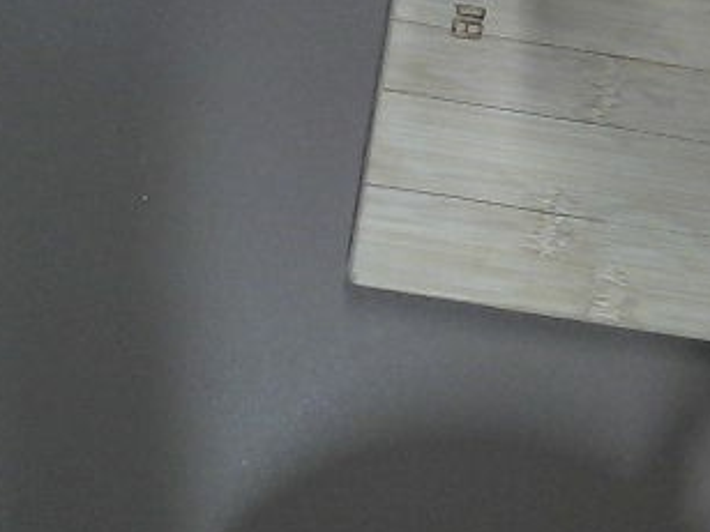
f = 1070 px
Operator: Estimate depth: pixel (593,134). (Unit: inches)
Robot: About 13.5 inches.
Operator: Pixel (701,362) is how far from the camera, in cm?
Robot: Depth: 37.1 centimeters.
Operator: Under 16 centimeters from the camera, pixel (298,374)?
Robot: no
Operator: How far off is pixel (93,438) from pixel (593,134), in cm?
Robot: 19.5 centimeters or so.
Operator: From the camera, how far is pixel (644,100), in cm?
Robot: 34.1 centimeters or so.
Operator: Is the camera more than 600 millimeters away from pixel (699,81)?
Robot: no
